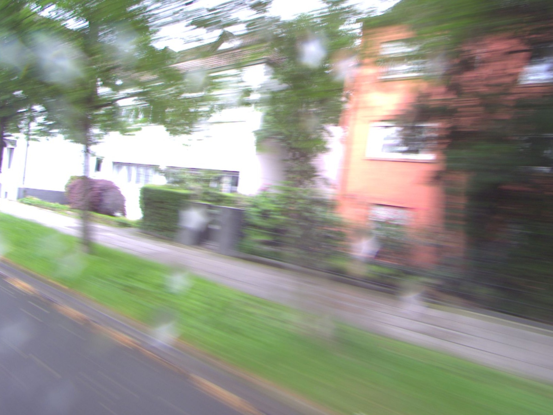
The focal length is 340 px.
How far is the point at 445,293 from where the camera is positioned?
685cm

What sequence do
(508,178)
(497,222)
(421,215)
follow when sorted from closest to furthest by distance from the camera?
(508,178), (497,222), (421,215)

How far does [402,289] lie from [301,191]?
5.25 m

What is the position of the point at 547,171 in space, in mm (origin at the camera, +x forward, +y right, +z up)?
(5638, 4715, 604)

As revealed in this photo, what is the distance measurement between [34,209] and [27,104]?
1316cm

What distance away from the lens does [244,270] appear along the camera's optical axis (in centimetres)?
818

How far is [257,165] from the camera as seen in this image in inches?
667

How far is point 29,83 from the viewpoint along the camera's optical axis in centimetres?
783

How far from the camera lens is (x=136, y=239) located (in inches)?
456

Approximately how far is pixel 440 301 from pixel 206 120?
5945mm

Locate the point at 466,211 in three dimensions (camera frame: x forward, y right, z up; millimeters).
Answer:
(6701, 3869, -82)

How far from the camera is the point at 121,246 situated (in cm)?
1010

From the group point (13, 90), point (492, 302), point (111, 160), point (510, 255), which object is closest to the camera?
point (510, 255)

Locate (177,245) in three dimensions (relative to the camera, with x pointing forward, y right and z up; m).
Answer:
(11.13, -3.15, -1.16)

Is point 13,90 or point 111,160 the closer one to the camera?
point 13,90

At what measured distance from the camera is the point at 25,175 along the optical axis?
74.1ft

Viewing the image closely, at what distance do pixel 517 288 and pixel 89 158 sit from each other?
8.55 metres

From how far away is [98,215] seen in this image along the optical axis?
15.6 metres

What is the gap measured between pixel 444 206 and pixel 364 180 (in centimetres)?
458

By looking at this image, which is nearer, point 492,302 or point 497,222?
point 497,222

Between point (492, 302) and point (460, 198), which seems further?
point (492, 302)

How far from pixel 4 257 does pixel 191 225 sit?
5026mm

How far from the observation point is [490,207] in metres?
6.31
